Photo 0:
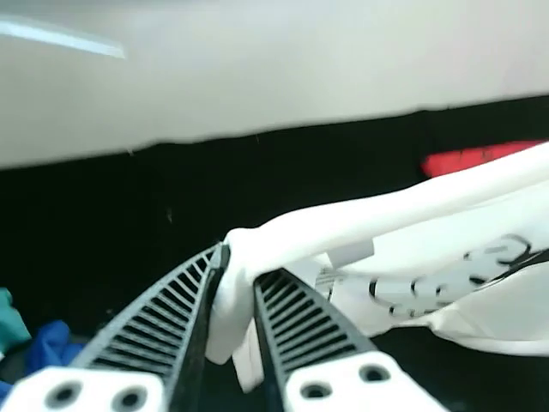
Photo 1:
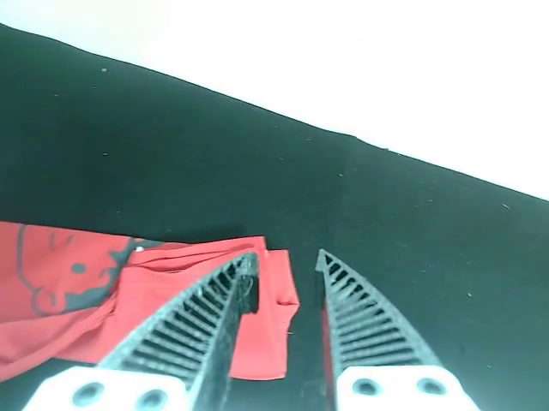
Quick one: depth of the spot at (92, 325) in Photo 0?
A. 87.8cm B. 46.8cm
B

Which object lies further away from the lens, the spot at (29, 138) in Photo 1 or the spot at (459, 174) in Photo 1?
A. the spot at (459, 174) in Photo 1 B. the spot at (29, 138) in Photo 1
A

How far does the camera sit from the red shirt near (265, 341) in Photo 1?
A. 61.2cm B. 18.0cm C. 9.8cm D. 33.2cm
D

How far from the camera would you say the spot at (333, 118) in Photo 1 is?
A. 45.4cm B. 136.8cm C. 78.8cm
A

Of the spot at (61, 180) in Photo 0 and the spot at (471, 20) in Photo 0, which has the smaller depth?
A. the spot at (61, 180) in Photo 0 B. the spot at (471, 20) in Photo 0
B

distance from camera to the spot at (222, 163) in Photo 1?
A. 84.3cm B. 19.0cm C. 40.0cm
C

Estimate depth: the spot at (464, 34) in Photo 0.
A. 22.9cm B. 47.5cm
B

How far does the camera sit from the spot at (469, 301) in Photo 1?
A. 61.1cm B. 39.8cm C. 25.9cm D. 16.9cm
B

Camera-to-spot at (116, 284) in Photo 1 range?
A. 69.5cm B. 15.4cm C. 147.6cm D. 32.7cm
D

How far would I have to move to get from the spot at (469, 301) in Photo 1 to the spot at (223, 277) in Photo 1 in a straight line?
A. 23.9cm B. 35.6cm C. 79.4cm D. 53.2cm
B

